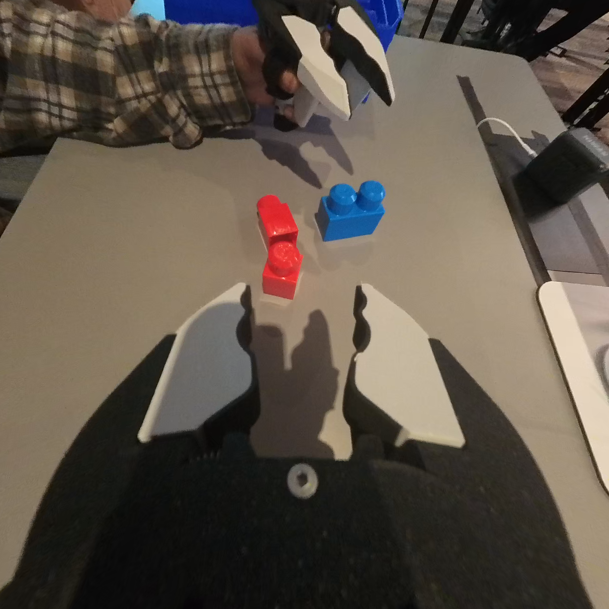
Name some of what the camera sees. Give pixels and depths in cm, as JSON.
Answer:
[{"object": "plaid sleeve", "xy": [99, 75], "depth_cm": 26.2}, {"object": "black box", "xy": [560, 171], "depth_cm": 34.7}, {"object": "red single-stud block", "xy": [281, 277], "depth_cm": 22.5}, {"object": "blue block", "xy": [351, 214], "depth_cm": 26.4}]

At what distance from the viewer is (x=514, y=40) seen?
1.723 metres

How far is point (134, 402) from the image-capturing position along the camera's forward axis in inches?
2.66

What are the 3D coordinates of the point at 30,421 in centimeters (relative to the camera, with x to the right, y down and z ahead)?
(-20.9, 8.9, 19.5)

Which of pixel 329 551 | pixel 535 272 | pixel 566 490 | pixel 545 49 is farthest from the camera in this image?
pixel 545 49

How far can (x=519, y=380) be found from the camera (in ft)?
0.839

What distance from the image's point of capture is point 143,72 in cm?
26.2

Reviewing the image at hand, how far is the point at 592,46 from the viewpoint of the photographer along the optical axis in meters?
2.518

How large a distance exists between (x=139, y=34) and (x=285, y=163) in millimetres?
180

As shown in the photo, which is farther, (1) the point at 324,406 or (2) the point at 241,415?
(1) the point at 324,406

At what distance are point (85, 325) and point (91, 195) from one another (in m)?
0.152

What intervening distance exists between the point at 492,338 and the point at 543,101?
20.52 inches

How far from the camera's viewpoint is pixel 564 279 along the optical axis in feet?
1.028

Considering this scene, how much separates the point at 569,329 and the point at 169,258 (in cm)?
43.6

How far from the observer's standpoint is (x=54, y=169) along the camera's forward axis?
287mm

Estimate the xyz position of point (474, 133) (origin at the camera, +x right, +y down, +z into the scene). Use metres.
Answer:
(0.272, -0.275, 0.410)

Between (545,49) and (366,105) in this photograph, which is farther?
(545,49)

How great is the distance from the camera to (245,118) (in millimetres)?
302
